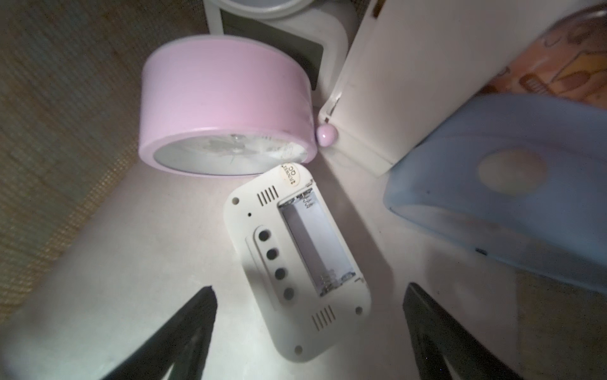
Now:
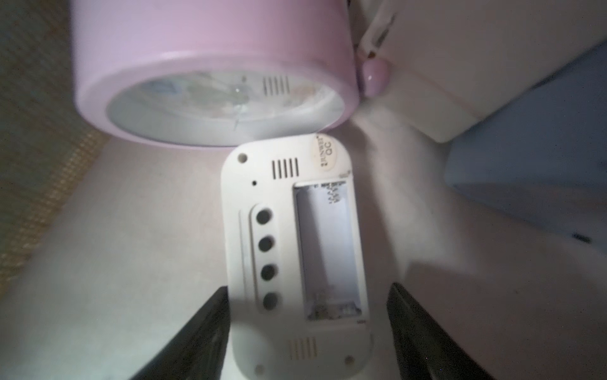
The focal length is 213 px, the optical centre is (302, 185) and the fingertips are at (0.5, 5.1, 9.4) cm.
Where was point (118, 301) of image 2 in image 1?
[124, 295]
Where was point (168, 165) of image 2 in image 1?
[175, 187]
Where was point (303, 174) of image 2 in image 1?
[281, 194]
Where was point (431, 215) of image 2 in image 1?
[381, 232]
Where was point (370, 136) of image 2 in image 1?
[332, 171]
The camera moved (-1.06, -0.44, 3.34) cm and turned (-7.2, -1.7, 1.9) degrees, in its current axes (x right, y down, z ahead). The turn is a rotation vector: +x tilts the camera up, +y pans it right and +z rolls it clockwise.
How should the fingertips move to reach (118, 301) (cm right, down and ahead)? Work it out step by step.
In image 1: (124, 295)
Lens distortion: small
Without the rotation = (124, 295) rotated by (7.2, 1.7, -1.9) degrees = (147, 266)
Parallax in y = 266 - 301 = -35 px
Pixels from centre = 266 - 185 = 81 px
Depth = (focal length * move down - pixels from centre * move ahead) / parallax = (213 * (-0.44) - 81 * 3.34) / (-35) = (-93.72 - 270.54) / (-35) = -364.26 / (-35) = 10.4 cm
Right of the camera: about -9.0 cm
Down from the camera: about 5.3 cm
From the fingertips = (right, down, depth) - fingertips = (-9.0, 5.3, 10.4) - (0.5, 5.1, 9.4) = (-9.5, 0.2, 1.0) cm
If I closed now, would that point be between the fingertips? no
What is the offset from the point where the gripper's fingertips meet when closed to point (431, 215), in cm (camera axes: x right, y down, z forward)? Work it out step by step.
In image 1: (381, 232)
Lens distortion: small
Without the rotation = (381, 232) rotated by (7.2, 1.7, -1.9) degrees = (388, 202)
Parallax in x = 388 - 431 = -43 px
Pixels from centre = 388 - 302 = 86 px
Depth = (focal length * move right - pixels from centre * move ahead) / parallax = (213 * (-1.06) - 86 * 3.34) / (-43) = (-225.78 - 287.24) / (-43) = -513.02 / (-43) = 11.9 cm
Right of the camera: about 7.2 cm
Down from the camera: about 1.5 cm
From the fingertips = (right, down, depth) - fingertips = (7.2, 1.5, 11.9) - (0.5, 5.1, 9.4) = (6.7, -3.6, 2.5) cm
If I closed now, would that point be between the fingertips? no
